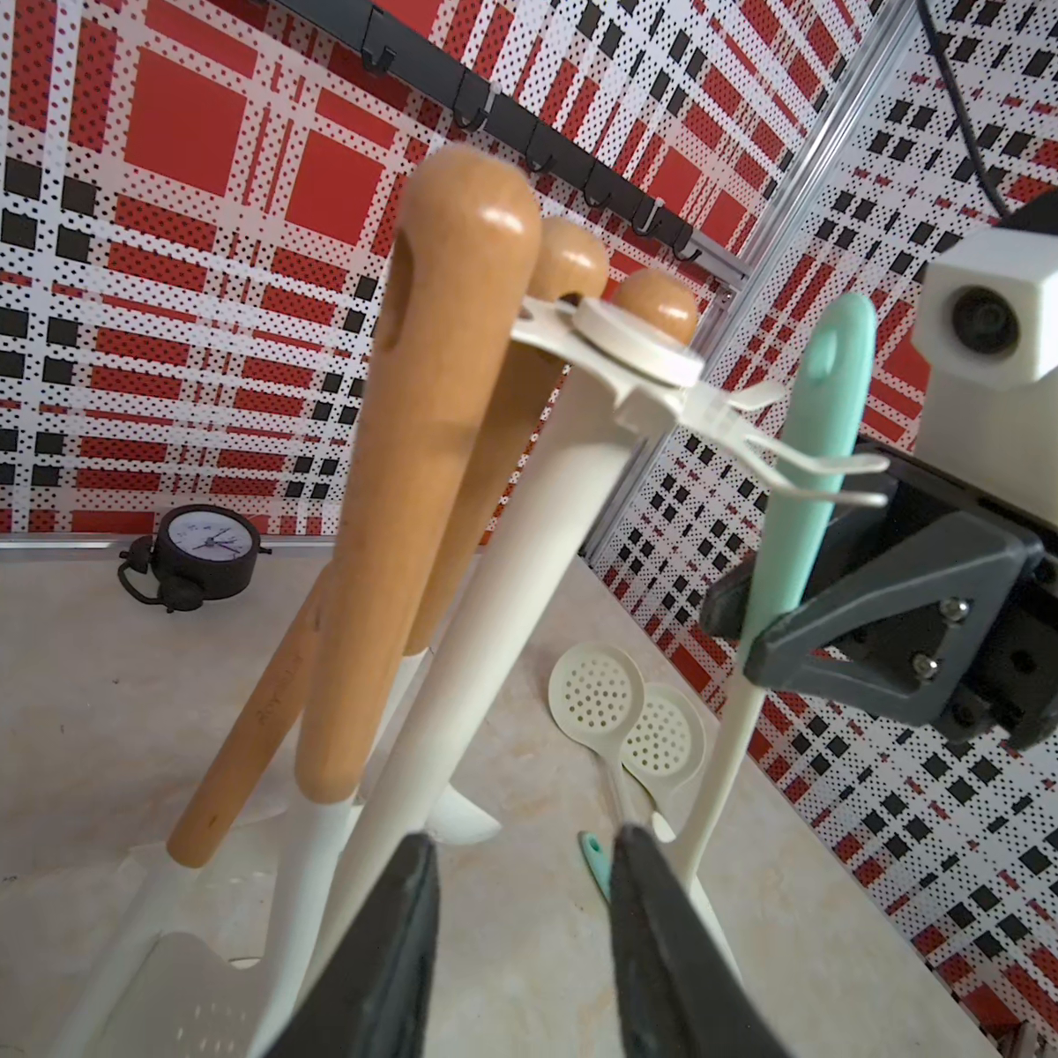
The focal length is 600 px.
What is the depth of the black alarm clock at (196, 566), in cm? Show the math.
Real size ≈ 8.4 cm
Edges: (160, 522), (223, 598)
Apparent size = sqrt((223 - 160)^2 + (598 - 522)^2) = 99 px
Depth = focal length * real size / apparent size = 600 * 8.4 / 99 = 50.9 cm
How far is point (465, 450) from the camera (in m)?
0.097
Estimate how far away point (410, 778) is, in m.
0.143
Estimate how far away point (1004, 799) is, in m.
0.631
